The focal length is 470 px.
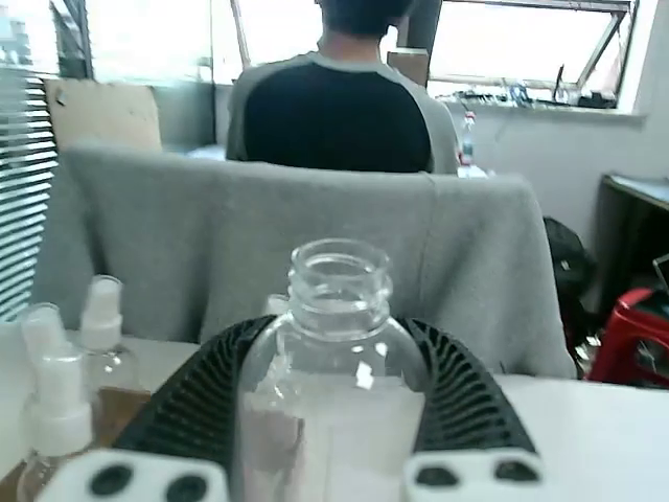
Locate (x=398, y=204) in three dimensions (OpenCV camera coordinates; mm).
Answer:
(49, -42, 421)

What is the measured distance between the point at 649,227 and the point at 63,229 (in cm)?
239.6

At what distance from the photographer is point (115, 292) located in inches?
11.39

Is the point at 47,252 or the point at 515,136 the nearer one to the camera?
the point at 47,252

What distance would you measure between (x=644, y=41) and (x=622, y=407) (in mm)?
2257

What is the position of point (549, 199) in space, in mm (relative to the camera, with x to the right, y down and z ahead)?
(1036, -262, 2387)

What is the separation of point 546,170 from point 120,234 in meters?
2.27

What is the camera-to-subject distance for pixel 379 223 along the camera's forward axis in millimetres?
425

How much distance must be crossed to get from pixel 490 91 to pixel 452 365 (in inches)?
99.73

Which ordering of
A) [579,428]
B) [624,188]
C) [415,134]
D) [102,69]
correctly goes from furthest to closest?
[624,188]
[102,69]
[415,134]
[579,428]

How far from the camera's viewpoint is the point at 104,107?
4.164 ft

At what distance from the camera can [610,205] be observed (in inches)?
92.38

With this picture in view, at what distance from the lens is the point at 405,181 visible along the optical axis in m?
0.43

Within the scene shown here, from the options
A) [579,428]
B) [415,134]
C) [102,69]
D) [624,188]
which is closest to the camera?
[579,428]

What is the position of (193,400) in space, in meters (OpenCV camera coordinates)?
(-0.029, 0.029, 0.092)

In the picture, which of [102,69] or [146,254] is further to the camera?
[102,69]

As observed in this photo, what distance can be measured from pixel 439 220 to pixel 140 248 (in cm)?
29.0

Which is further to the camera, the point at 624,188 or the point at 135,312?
the point at 624,188

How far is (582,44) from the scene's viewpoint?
7.484 ft

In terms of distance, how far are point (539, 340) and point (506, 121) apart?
2.04 metres

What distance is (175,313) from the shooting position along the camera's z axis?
498 mm

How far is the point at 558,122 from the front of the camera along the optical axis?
2.26 m

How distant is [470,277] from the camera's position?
1.517 feet
